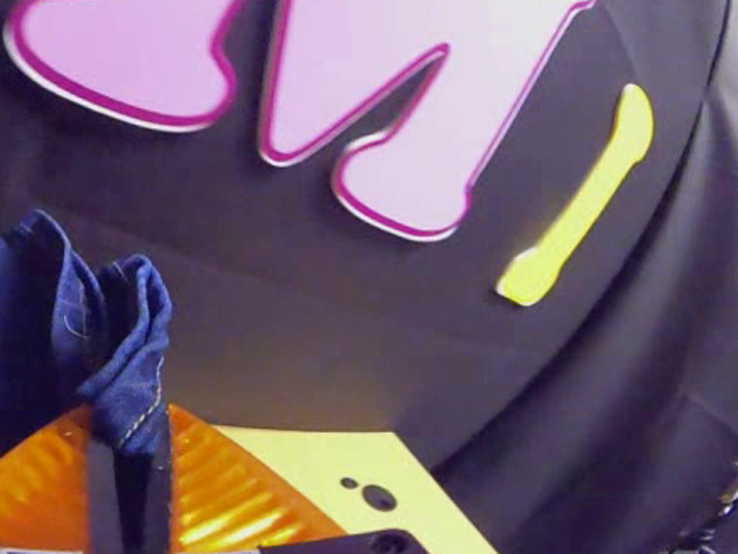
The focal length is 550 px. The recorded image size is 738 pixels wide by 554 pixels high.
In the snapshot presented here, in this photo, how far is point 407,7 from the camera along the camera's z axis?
268 millimetres

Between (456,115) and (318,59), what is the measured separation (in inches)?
4.93

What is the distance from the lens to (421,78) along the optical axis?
1.021ft

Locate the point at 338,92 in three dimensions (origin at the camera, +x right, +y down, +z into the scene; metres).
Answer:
(-0.013, -0.114, 0.285)

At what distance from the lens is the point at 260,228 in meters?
0.34

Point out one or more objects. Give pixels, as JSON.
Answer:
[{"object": "cuffs", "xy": [86, 340]}]

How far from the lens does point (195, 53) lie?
22.3cm

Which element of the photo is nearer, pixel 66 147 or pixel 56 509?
pixel 56 509

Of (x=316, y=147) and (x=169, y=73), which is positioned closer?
(x=169, y=73)

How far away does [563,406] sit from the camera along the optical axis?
868 millimetres

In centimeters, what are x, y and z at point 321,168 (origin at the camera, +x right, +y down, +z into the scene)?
(-2.8, -7.4, 32.3)

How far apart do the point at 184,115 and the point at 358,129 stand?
0.362 ft

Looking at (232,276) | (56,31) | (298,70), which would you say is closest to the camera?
(56,31)

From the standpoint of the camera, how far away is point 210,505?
0.09 meters

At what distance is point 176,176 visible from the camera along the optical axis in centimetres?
27.5

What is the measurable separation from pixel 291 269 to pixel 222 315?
6.3 centimetres

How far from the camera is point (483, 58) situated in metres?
0.33

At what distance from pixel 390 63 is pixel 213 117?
0.11 metres
